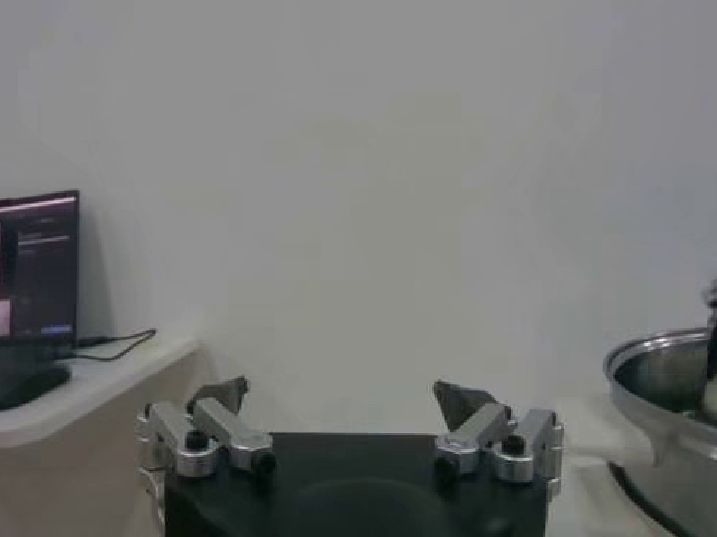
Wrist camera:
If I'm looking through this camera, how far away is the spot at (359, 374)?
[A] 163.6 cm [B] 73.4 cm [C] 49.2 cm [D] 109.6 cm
B
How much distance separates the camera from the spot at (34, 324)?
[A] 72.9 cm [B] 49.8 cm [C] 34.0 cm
A
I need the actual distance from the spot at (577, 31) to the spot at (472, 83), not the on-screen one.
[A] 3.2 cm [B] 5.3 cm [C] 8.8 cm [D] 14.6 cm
D
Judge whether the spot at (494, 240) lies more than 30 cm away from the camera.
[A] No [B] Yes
B
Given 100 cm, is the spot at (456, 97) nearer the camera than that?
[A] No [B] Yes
B
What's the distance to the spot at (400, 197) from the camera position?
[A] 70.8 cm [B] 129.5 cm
A
